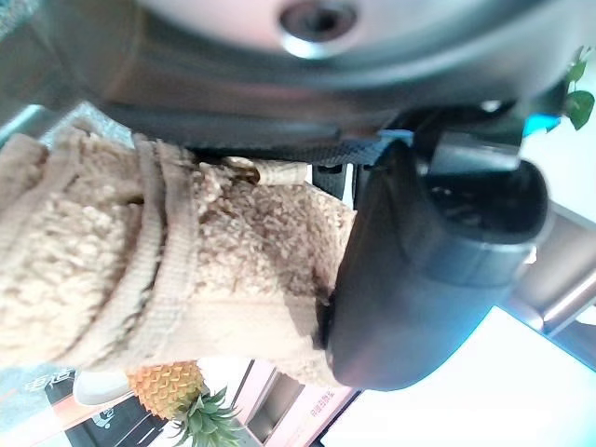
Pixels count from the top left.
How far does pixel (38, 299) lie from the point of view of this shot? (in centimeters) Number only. 6.3
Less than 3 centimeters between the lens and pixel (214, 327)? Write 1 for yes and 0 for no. 0
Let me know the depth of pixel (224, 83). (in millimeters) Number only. 55
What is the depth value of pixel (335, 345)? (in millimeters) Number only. 83
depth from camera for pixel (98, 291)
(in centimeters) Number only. 6.9
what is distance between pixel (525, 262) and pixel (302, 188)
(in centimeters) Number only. 6.1
